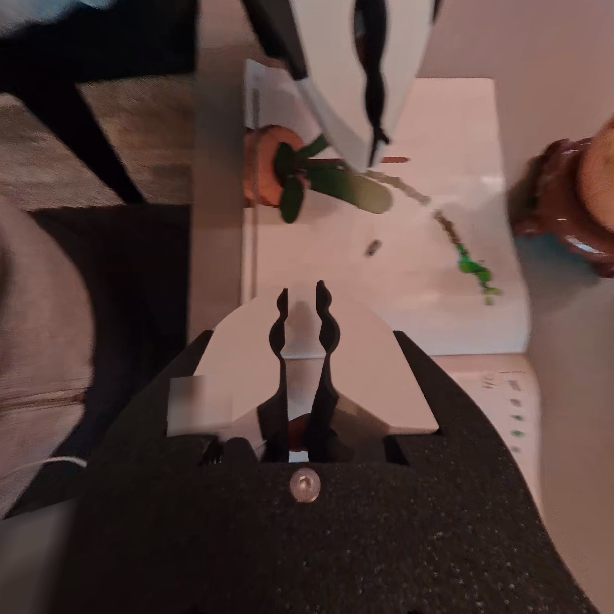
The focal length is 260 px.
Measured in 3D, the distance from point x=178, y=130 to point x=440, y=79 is 107 centimeters.
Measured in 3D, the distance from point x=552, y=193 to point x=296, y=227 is 15 centimeters.
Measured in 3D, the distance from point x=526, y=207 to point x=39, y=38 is 36 centimeters.
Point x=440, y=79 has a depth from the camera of 19 centimeters.
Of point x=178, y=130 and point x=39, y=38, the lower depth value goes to point x=39, y=38.
